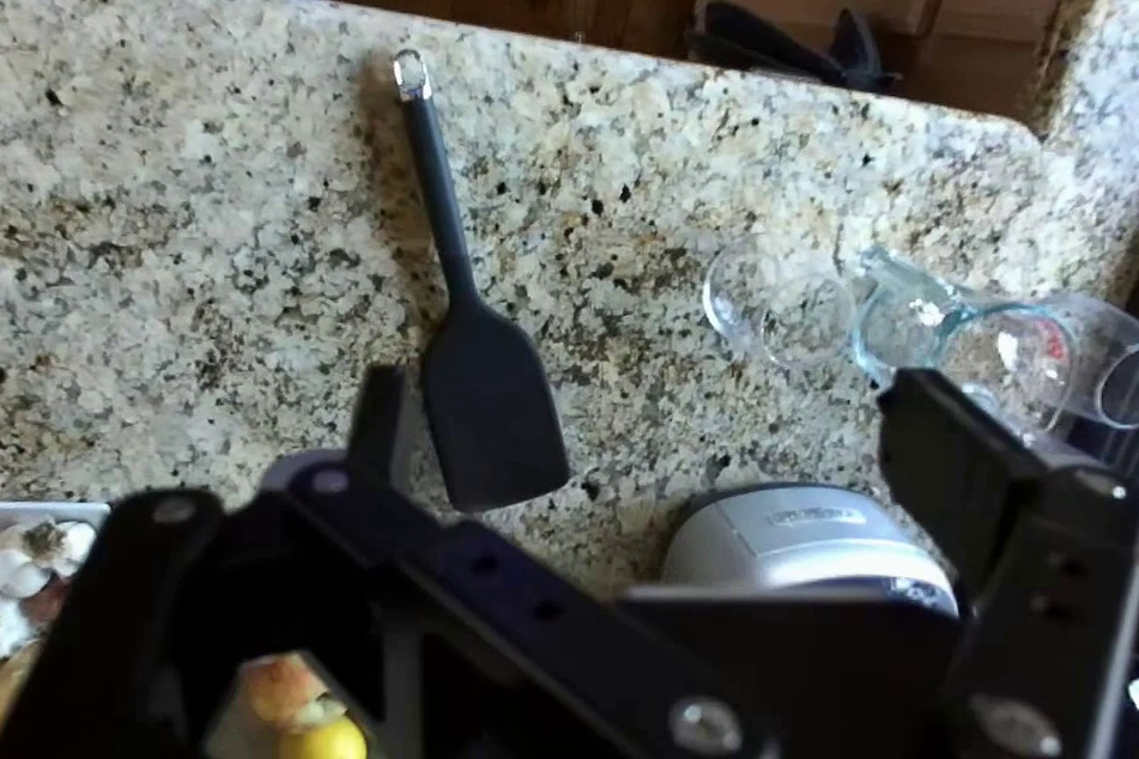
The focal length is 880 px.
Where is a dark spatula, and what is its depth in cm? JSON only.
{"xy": [495, 411], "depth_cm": 64.5}
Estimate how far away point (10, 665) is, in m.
0.610
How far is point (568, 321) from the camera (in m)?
0.647
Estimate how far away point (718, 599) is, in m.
0.095
